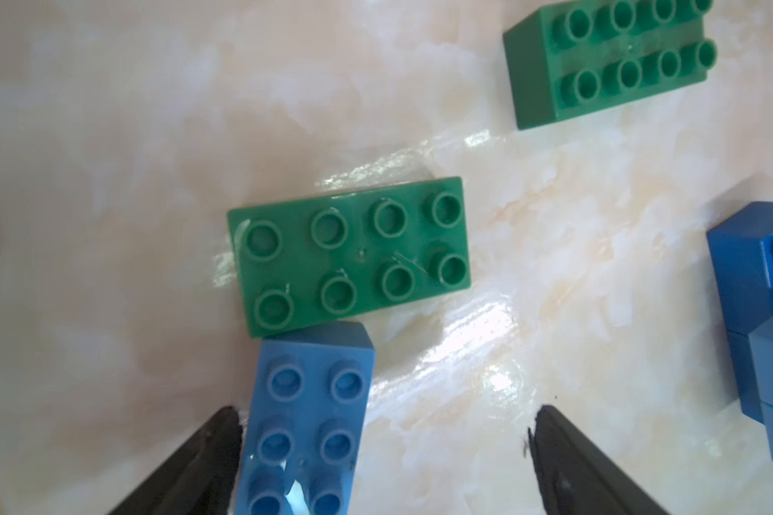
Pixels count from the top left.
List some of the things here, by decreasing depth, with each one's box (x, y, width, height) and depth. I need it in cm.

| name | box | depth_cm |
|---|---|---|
| blue toy brick | [727, 332, 36, 91] | 16.2 |
| green toy brick | [228, 177, 242, 160] | 8.9 |

